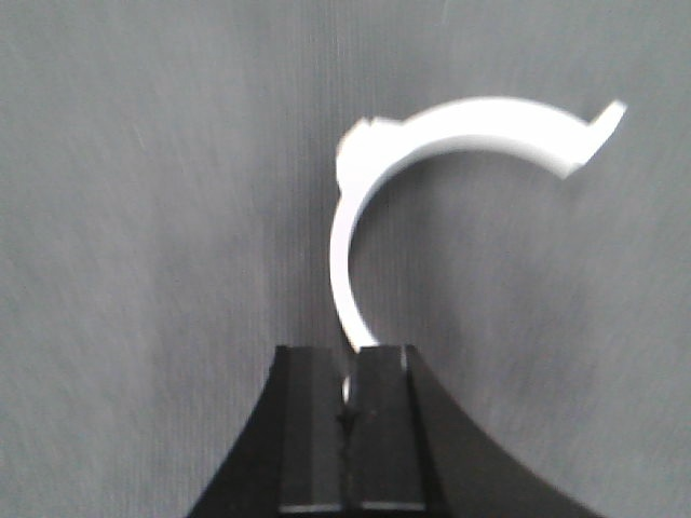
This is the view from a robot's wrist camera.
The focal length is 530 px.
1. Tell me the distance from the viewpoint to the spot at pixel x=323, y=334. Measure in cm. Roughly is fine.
The spot at pixel x=323, y=334 sits about 22 cm away.
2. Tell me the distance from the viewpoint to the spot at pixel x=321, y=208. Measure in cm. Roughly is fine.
The spot at pixel x=321, y=208 sits about 23 cm away.
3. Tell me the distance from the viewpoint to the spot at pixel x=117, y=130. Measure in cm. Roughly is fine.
The spot at pixel x=117, y=130 sits about 24 cm away.
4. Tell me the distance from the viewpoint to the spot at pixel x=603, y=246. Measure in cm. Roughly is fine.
The spot at pixel x=603, y=246 sits about 22 cm away.
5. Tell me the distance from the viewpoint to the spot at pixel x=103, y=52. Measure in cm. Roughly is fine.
The spot at pixel x=103, y=52 sits about 25 cm away.
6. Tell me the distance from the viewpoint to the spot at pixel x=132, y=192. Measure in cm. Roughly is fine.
The spot at pixel x=132, y=192 sits about 23 cm away.
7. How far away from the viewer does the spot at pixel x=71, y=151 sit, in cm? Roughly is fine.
That's 24 cm.
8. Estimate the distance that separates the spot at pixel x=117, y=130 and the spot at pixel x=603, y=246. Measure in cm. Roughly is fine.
I get 21 cm.
